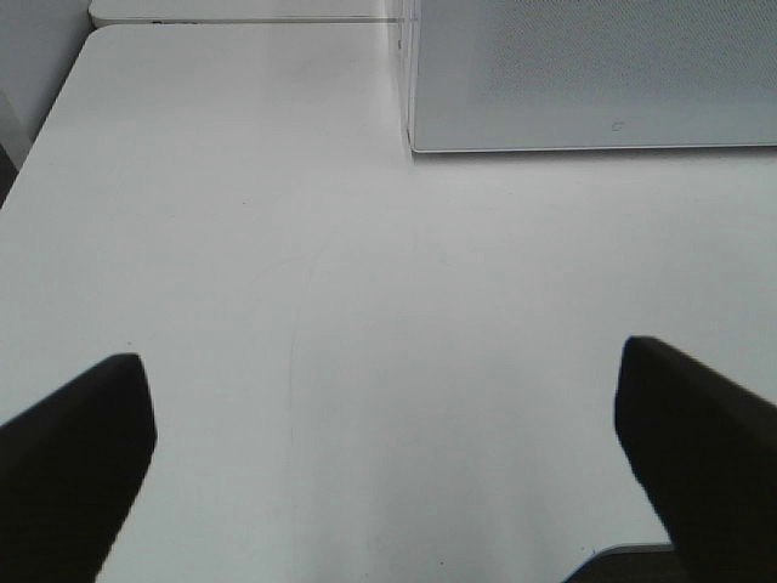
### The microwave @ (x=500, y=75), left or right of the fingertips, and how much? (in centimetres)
Right: 9.5 centimeters.

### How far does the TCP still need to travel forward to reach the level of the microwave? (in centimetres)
38.7 centimeters.

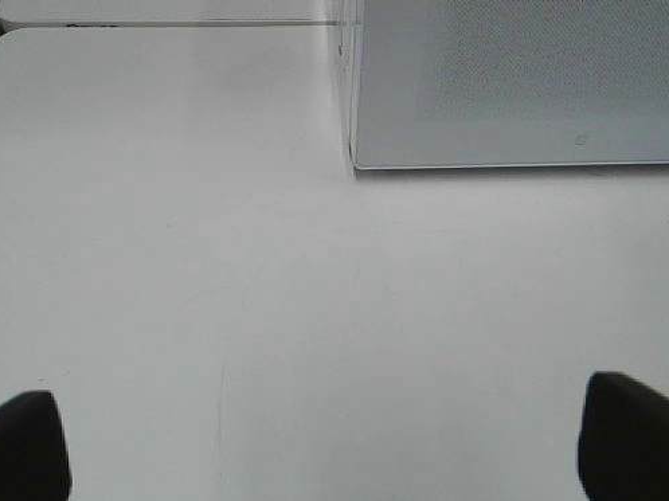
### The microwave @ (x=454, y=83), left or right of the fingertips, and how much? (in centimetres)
Right: 9.7 centimeters.

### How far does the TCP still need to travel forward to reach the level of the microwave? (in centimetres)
39.0 centimeters.

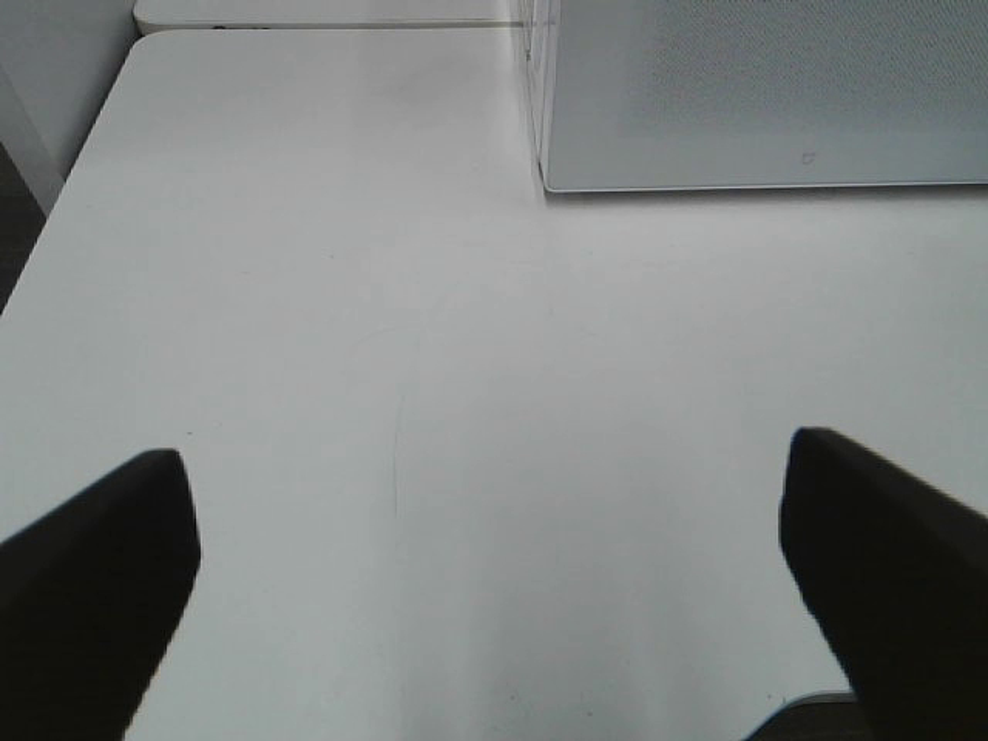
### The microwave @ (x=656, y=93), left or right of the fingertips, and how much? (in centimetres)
Right: 10.6 centimeters.

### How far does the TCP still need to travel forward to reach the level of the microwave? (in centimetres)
38.5 centimeters.

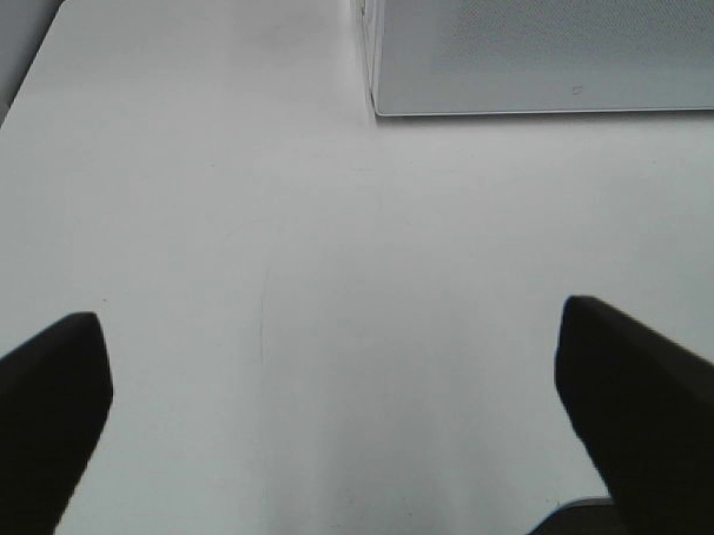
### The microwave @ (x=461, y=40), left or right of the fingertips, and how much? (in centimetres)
Right: 10.6 centimeters.

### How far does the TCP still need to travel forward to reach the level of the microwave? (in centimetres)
38.5 centimeters.

